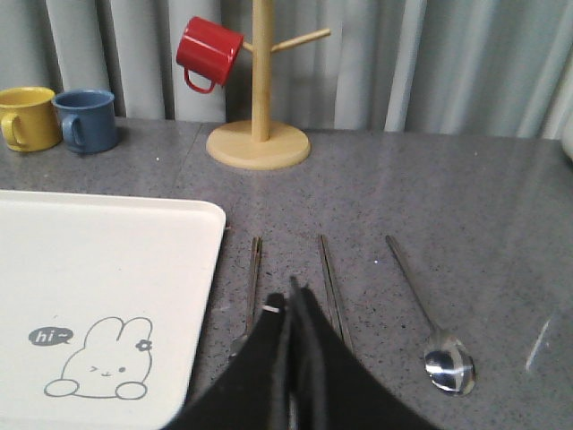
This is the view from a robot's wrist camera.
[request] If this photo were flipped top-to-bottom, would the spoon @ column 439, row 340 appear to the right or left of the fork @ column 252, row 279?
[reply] Right.
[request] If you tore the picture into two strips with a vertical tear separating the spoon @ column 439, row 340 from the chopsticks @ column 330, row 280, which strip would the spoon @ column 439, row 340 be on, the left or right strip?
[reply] Right.
